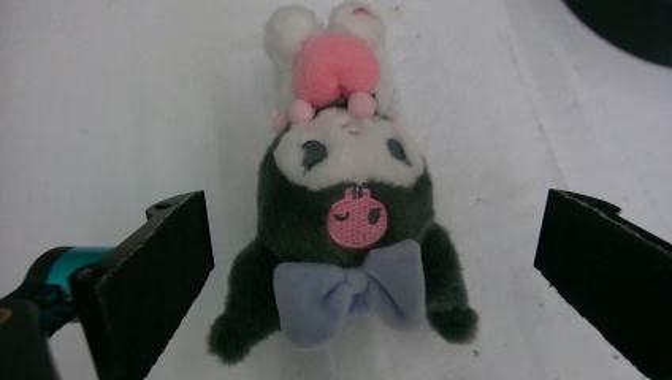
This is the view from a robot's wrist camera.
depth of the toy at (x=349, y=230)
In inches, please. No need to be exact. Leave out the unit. 4
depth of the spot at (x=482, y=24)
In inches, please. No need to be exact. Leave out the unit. 7
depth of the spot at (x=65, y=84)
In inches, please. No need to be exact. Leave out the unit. 7
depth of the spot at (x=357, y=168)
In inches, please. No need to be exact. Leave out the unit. 4
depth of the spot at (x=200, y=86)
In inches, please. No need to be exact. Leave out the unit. 7
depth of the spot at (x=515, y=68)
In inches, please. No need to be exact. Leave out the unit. 7
